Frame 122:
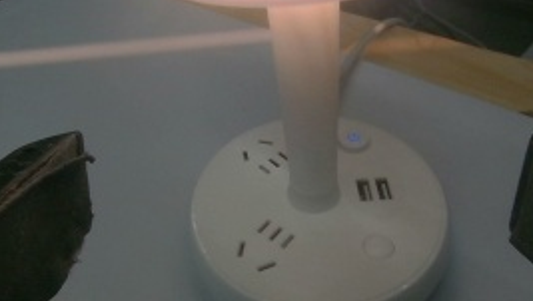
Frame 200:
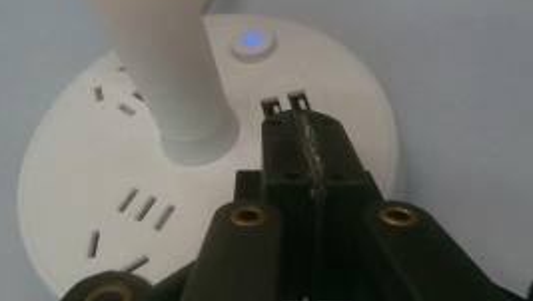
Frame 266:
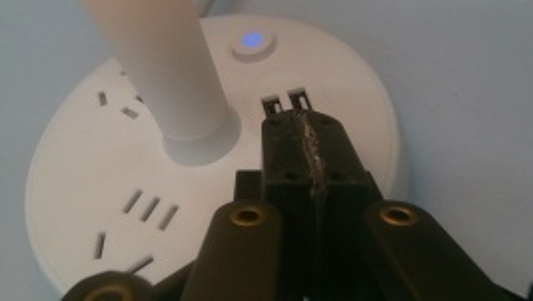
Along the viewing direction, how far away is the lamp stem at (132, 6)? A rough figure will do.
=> About 84mm
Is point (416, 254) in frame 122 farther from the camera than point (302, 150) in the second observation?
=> Yep
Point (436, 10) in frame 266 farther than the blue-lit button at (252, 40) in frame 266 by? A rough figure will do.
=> About 41mm
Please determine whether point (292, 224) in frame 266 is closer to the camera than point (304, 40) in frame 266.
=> Yep
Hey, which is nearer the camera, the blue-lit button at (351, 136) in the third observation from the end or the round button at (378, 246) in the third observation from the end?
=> The round button
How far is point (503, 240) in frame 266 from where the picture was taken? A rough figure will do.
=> About 130mm
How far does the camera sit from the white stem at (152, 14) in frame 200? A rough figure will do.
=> About 86mm
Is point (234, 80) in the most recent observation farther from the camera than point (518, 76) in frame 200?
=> Nope
